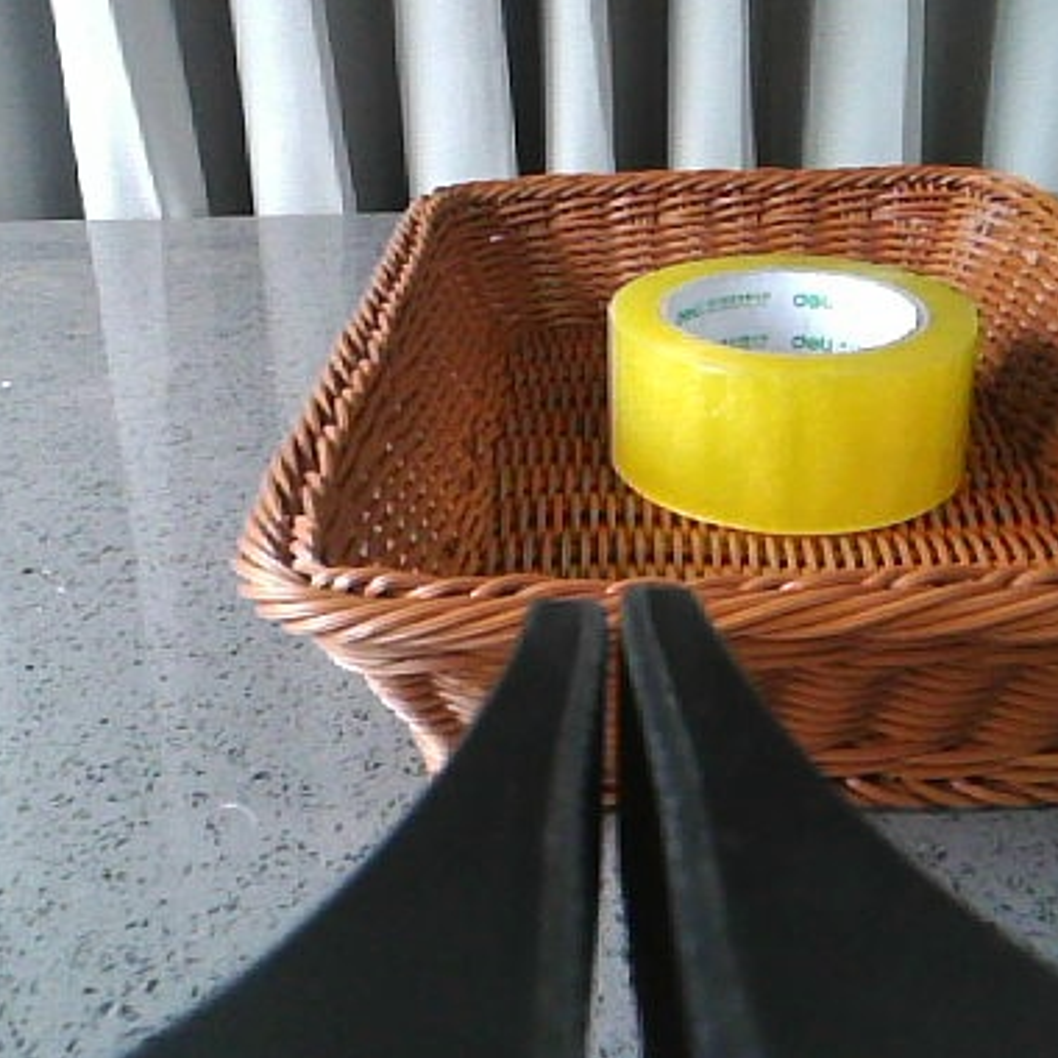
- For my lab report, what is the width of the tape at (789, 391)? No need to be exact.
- 107 millimeters
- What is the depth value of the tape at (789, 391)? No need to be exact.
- 373 millimeters
